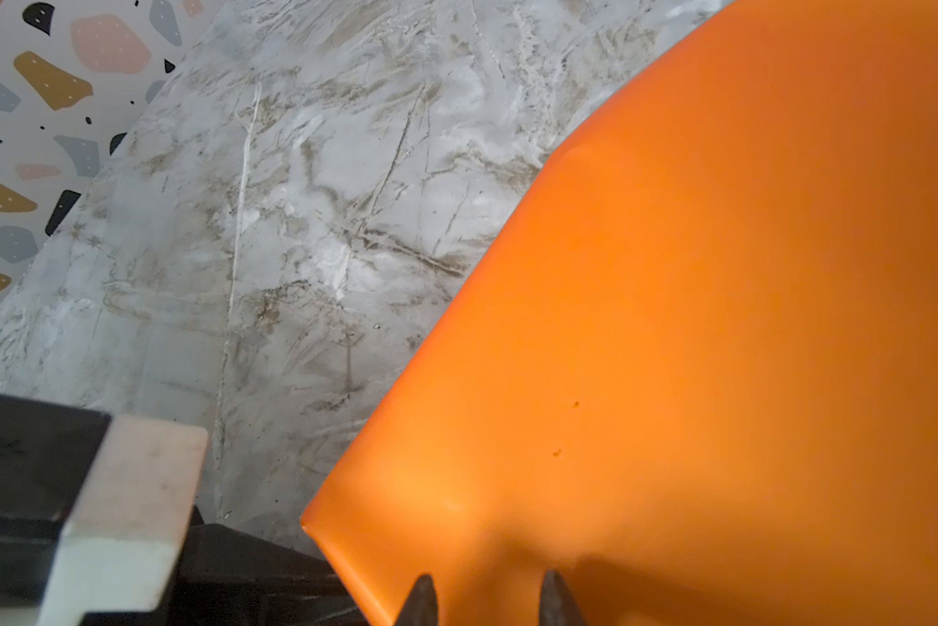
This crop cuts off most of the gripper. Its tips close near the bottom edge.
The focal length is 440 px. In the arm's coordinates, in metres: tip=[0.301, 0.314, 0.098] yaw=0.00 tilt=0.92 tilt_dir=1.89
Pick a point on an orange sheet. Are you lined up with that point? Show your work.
Orange sheet: at (759, 386)
Going straight down, the gripper lands at: (491, 596)
Error right in the picture ≈ 0.058 m
Error up in the picture ≈ 0.036 m
Picture right, in the arm's axes = (cos(yaw), sin(yaw)) = (cos(0.00), sin(0.00)) = (1.000, 0.000)
Picture up, in the arm's axes = (-sin(yaw), cos(yaw)) = (0.000, 1.000)
Move = error right × picture right + error up × picture up = 0.058 × (1.000, 0.000) + 0.036 × (0.000, 1.000) = (0.058, 0.036) m
Target = tip + move = (0.301, 0.314) + (0.058, 0.036) = (0.359, 0.350) m
Distance to move = √(0.058² + 0.036²) = 0.068 m
Lined up (within 0.02 m)? 0.068 ≥ 0.02, so no
